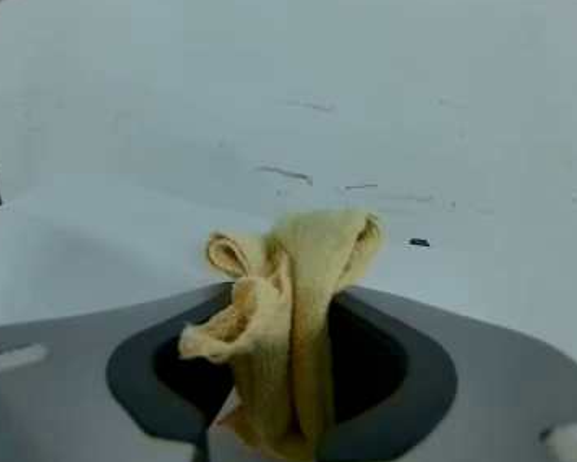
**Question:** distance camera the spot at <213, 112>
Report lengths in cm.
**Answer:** around 30.2 cm

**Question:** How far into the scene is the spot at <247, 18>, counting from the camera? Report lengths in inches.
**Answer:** around 8.9 in

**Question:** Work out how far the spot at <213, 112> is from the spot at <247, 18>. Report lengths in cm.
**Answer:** around 13.5 cm

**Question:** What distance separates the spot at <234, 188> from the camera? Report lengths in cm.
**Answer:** around 35.7 cm

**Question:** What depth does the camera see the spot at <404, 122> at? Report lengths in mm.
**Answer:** around 260 mm

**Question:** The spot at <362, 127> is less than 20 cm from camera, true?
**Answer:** no

